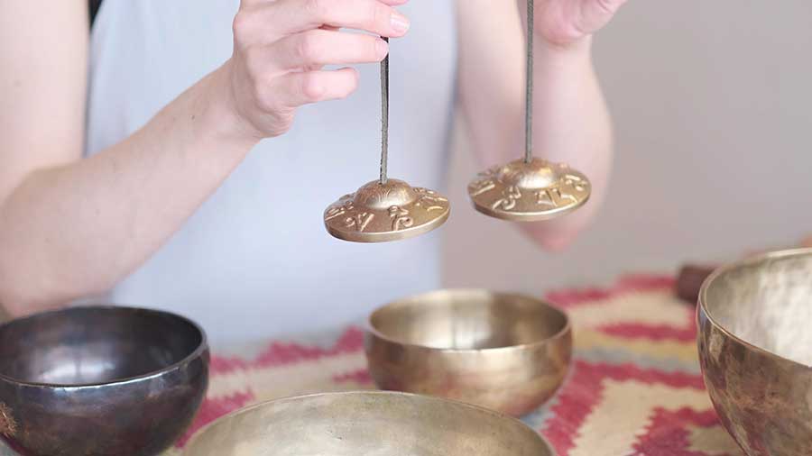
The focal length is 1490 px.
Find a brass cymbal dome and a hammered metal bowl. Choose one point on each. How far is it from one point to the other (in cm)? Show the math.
Brass cymbal dome: pixel (386, 213), depth ≈ 75.7 cm
Hammered metal bowl: pixel (471, 349), depth ≈ 87.7 cm
Difference in the image plane ≈ 9.3 cm
Depth difference = 87.7 - 75.7 = 12.0 cm
Distance = √(difference in the image plane² + depth difference²) = √(9.3² + 12.0²) = 15.2 cm
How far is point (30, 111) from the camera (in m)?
1.03
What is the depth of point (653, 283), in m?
1.15
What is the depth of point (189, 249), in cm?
116.7
